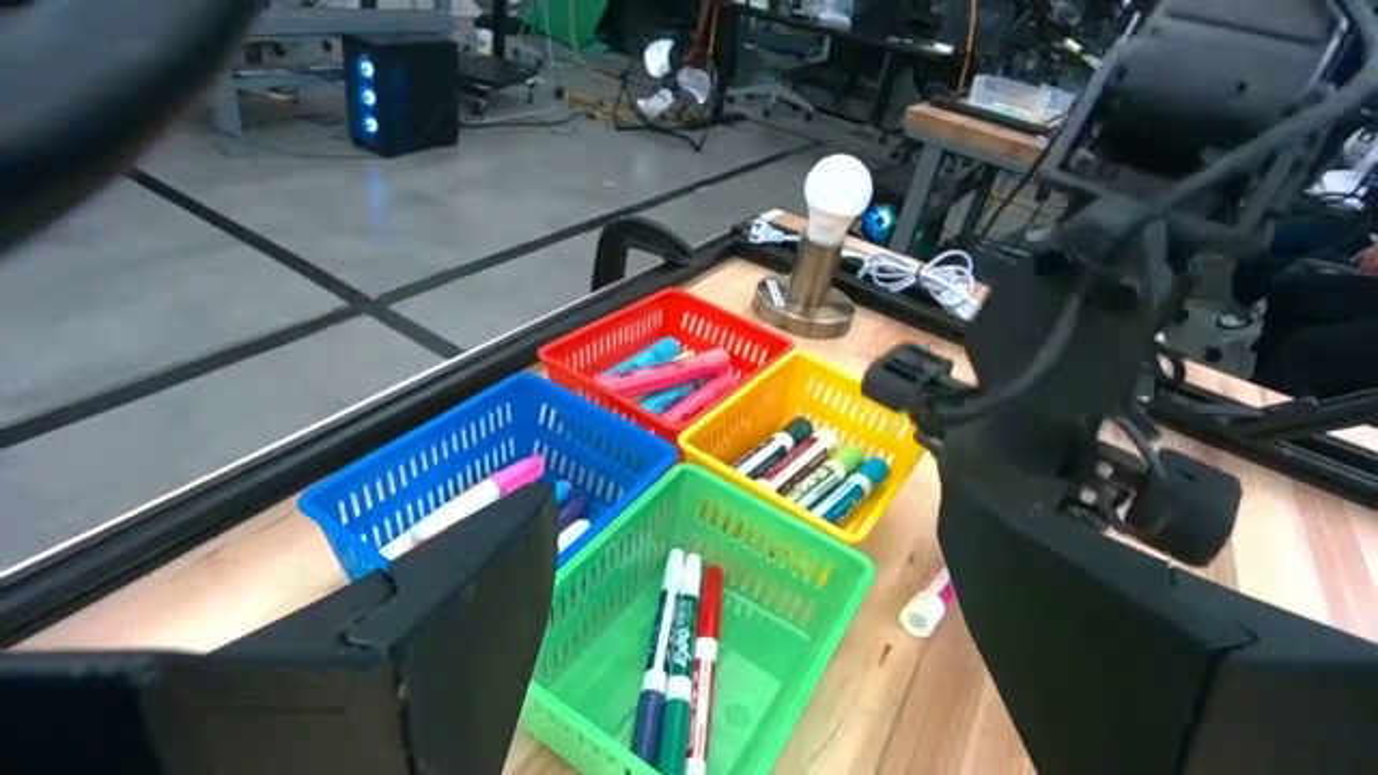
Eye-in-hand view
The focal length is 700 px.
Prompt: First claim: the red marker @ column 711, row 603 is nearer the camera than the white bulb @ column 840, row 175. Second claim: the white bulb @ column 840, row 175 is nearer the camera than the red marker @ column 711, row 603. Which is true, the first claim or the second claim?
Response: The first claim.

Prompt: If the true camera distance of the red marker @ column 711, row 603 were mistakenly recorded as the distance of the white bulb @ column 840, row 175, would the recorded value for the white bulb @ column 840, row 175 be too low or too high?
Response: Too low.

